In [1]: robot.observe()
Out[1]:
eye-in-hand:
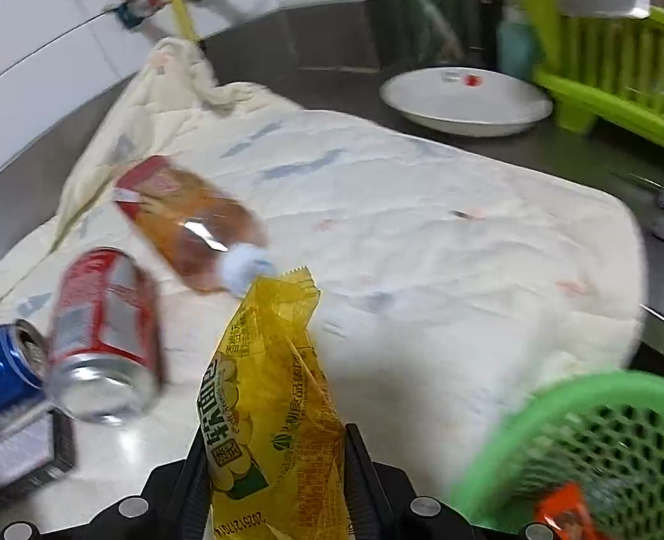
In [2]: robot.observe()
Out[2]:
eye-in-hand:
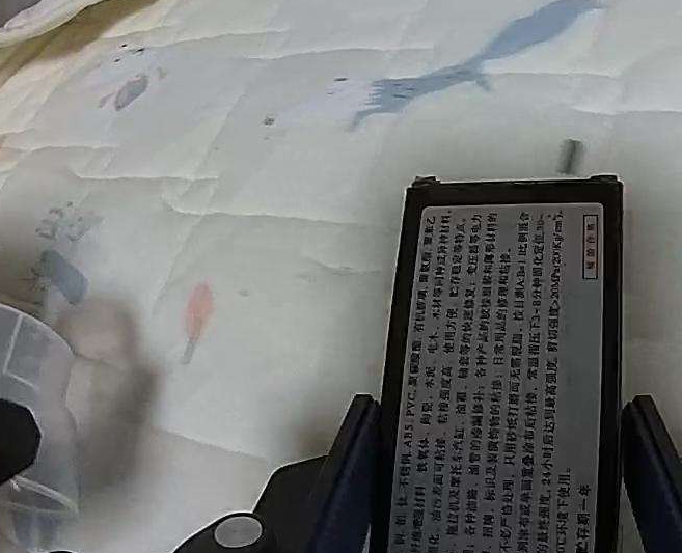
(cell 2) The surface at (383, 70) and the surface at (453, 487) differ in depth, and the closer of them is the surface at (453, 487).
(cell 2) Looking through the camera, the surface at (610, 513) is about 3.6 inches away.
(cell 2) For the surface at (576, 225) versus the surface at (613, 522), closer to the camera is the surface at (613, 522).
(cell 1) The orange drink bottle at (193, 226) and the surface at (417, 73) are 14.7 inches apart.
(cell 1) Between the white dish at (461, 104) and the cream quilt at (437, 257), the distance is 10.8 inches.
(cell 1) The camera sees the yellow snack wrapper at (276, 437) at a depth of 3.7 inches.
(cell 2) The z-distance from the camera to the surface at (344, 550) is 3.6 inches.
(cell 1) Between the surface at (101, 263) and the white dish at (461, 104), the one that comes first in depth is the surface at (101, 263).
